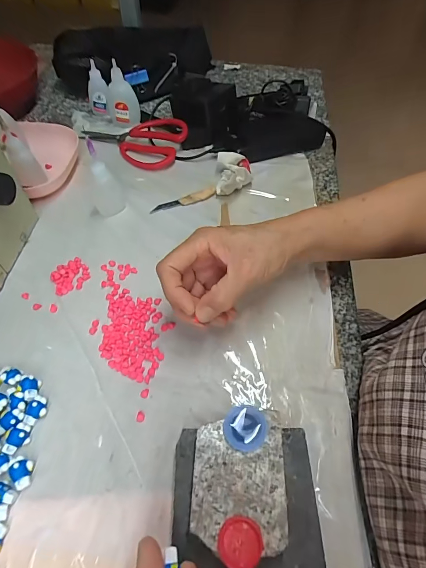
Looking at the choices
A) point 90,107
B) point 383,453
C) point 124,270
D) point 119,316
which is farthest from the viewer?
point 90,107

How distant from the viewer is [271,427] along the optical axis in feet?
0.766

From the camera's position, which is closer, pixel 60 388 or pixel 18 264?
pixel 60 388

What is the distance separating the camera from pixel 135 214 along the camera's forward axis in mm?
393

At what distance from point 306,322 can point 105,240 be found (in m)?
0.235

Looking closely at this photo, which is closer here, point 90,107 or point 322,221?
point 322,221

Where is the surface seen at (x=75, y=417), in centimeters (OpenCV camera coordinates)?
(-11.1, 10.9, 26.4)

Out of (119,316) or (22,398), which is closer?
(22,398)

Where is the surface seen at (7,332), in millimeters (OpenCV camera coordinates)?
(-194, 46, 307)

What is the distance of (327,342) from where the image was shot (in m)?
0.312

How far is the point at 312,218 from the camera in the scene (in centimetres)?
28.9

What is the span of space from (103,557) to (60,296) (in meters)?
0.216

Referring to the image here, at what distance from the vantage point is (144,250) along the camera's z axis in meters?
0.362

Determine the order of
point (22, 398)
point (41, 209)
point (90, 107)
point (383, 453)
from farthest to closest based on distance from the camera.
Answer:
1. point (90, 107)
2. point (41, 209)
3. point (22, 398)
4. point (383, 453)

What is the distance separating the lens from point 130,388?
0.279 m

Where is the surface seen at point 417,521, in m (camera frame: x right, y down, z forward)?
(0.119, 0.139, 0.191)

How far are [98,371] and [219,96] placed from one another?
41.7 centimetres

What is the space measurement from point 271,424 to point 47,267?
0.900 feet

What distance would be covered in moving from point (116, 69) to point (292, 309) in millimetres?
408

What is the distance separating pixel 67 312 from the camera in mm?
318

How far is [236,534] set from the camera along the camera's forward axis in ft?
0.647

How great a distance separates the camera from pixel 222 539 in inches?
7.71

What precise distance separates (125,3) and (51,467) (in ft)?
2.443
